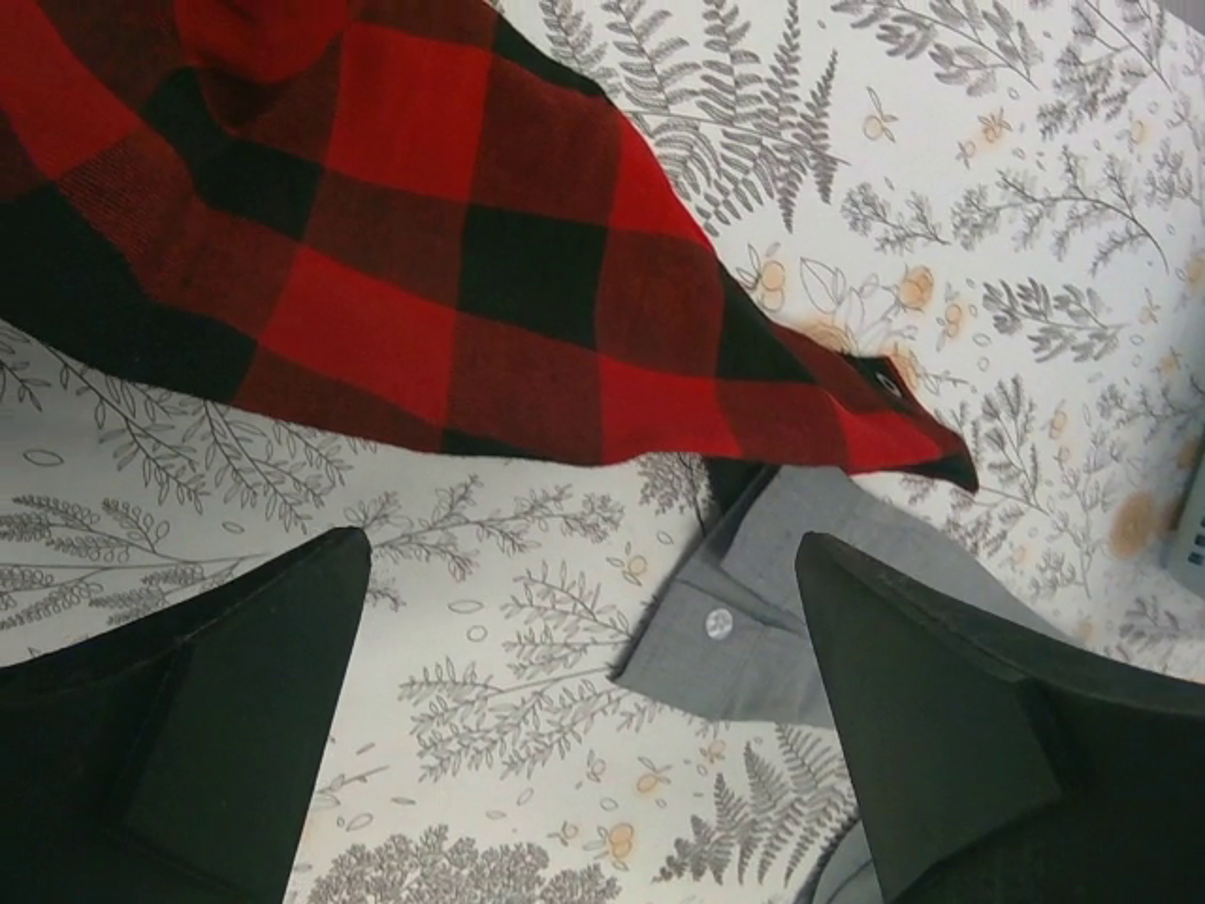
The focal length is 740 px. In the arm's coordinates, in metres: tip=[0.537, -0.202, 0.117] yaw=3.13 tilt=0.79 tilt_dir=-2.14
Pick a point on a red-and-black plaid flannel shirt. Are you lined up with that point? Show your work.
Red-and-black plaid flannel shirt: at (377, 245)
Where the gripper would land, going straight down: (446, 458)
Gap right in the picture ≈ -0.024 m
Gap up in the picture ≈ 0.061 m
Picture right, in the arm's axes = (cos(yaw), sin(yaw)) = (cos(3.13), sin(3.13)) = (-1.000, 0.012)
Picture up, in the arm's axes = (-sin(yaw), cos(yaw)) = (-0.012, -1.000)
Move = gap right · picture right + gap up · picture up = -0.024 · (-1.000, 0.012) + 0.061 · (-0.012, -1.000) = (0.023, -0.061) m
New position = tip + move = (0.537, -0.202) + (0.023, -0.061) = (0.560, -0.263) m
Length of the move = √(0.023² + (-0.061)²) = 0.065 m
Lined up (within 0.02 m)? 0.065 ≥ 0.02, so no
